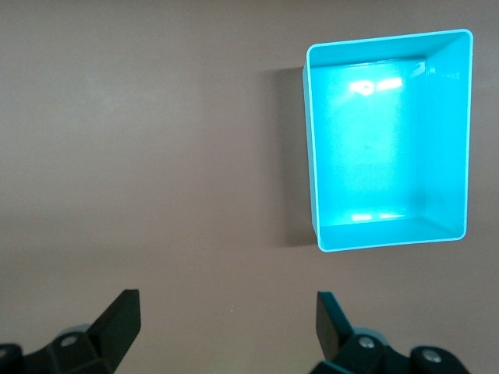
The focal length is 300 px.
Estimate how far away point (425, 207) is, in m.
0.58
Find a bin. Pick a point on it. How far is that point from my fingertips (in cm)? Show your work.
Where the fingertips would meet: pixel (231, 298), depth ≈ 16.4 cm
Bin: pixel (312, 156), depth ≈ 48.9 cm
Ahead = object depth - fingertip depth = 48.9 - 16.4 = 32.5 cm
Right of the fingertips ≈ 10.9 cm
Down from the fingertips ≈ -11.2 cm
Straight-line distance = √(ahead² + right² + down²) = √(32.5² + 10.9² + (-11.2)²) = 36.1 cm
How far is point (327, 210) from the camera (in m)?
0.58
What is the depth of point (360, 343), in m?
0.10
